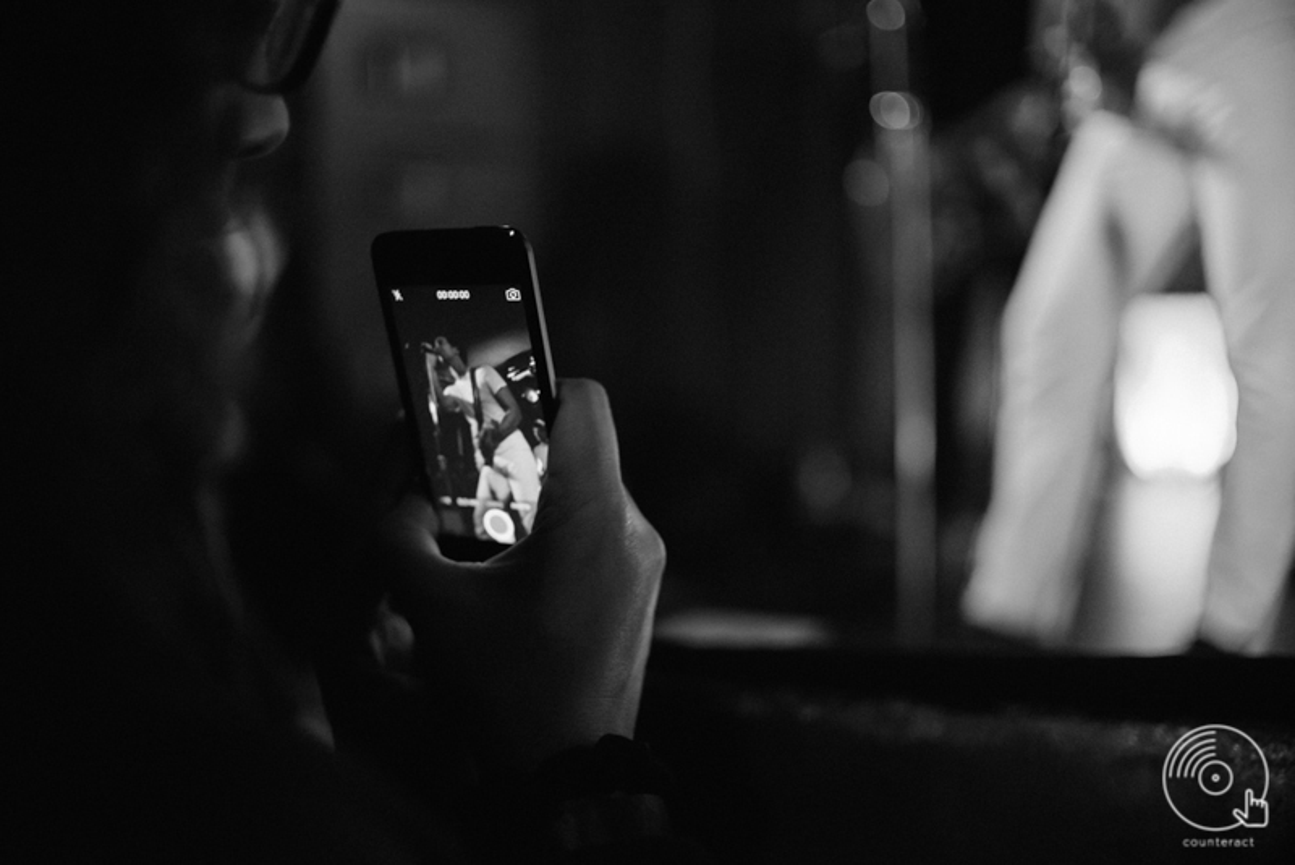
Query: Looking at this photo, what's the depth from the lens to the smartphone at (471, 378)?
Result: 0.590 metres.
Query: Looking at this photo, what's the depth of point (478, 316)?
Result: 0.581 metres.
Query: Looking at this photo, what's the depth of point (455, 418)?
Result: 0.602 metres.
